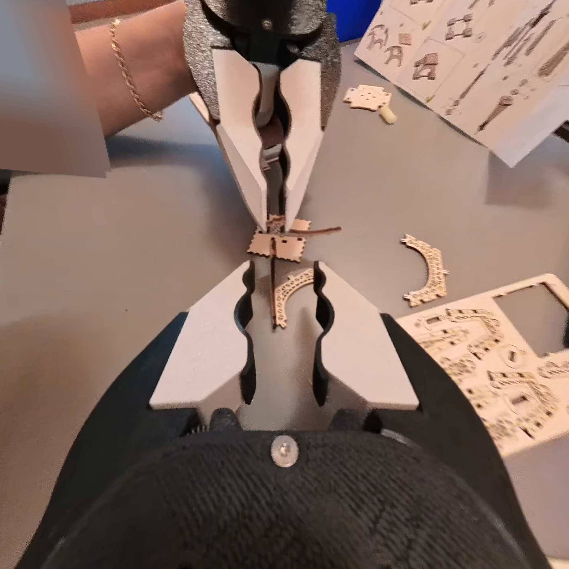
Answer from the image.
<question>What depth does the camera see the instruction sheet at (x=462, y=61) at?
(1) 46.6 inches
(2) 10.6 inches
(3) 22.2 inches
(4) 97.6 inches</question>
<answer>2</answer>
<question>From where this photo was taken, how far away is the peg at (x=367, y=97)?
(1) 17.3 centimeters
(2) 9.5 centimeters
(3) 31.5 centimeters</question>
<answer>3</answer>
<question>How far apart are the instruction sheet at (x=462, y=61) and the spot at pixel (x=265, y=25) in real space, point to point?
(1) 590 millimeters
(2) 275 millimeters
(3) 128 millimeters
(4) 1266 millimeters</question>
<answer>2</answer>
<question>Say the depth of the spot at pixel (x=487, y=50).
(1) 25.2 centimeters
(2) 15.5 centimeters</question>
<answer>1</answer>
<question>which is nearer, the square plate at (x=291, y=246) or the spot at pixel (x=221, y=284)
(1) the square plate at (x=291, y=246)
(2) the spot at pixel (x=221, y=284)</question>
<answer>2</answer>
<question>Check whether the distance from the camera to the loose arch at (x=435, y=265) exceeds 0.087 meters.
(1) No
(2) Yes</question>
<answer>2</answer>
